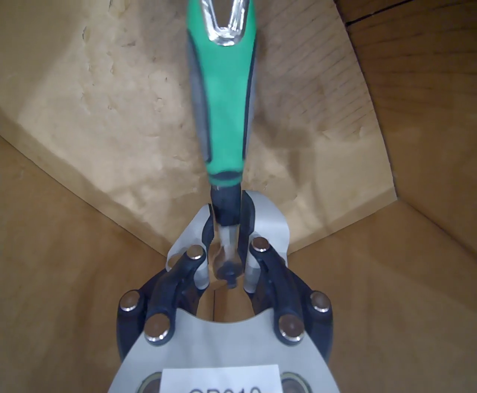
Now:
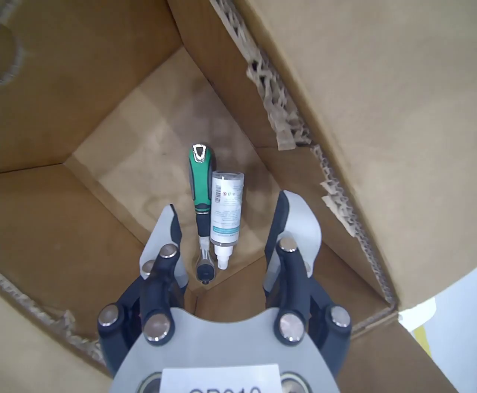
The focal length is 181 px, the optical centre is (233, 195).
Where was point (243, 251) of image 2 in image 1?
hidden
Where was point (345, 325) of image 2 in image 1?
on the gripper
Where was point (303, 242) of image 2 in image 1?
moved
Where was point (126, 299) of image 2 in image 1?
on the gripper
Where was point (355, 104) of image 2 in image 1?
out of view
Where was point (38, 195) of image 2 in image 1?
out of view
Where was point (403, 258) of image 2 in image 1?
out of view
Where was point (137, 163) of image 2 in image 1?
[78, 76]
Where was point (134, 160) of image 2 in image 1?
[72, 69]
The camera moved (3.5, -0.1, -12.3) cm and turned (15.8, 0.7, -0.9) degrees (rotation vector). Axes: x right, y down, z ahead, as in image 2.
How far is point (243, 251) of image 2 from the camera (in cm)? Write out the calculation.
In image 1: hidden, so can't triangulate
Depth ≈ 28.5 cm
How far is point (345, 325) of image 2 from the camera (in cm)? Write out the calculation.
In image 1: it moves with the camera, so can't triangulate
Depth ≈ 6.6 cm
